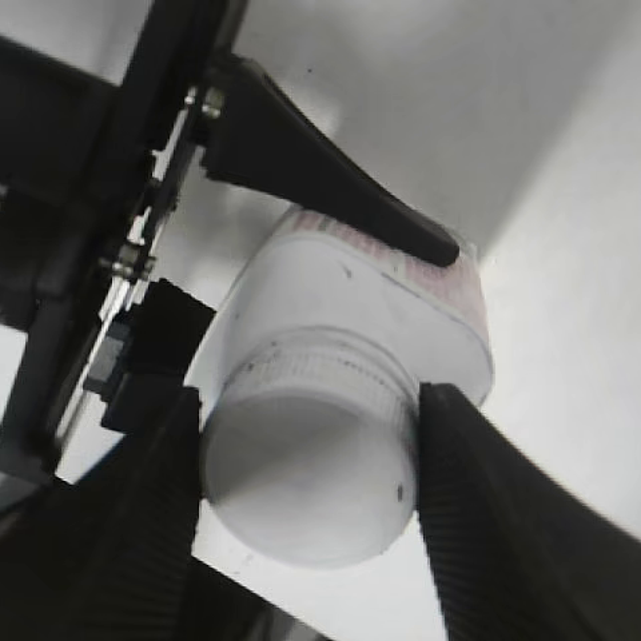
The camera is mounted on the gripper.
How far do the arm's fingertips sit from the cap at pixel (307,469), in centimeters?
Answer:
1.4 centimeters
